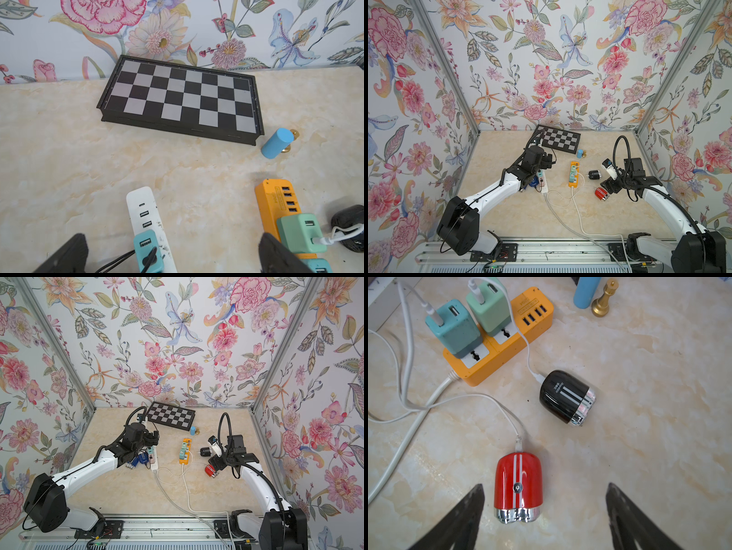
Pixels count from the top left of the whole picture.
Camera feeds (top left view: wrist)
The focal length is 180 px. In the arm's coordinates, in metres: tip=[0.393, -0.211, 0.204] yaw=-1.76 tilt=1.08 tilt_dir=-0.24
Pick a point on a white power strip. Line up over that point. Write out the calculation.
White power strip: at (141, 204)
Going straight down, the gripper lands at: (164, 261)
Error right in the picture ≈ -0.032 m
Error up in the picture ≈ 0.068 m
Picture right, in the arm's axes = (cos(yaw), sin(yaw)) = (cos(-1.76), sin(-1.76)) = (-0.188, -0.982)
Picture up, in the arm's axes = (-sin(yaw), cos(yaw)) = (0.982, -0.188)
Move = error right · picture right + error up · picture up = -0.032 · (-0.188, -0.982) + 0.068 · (0.982, -0.188) = (0.073, 0.019) m
Goal = tip + move = (0.393, -0.211) + (0.073, 0.019) = (0.466, -0.192) m
Length of the move = √(0.073² + 0.019²) = 0.075 m
Lined up before moving (within 0.02 m)? 0.075 ≥ 0.02, so no
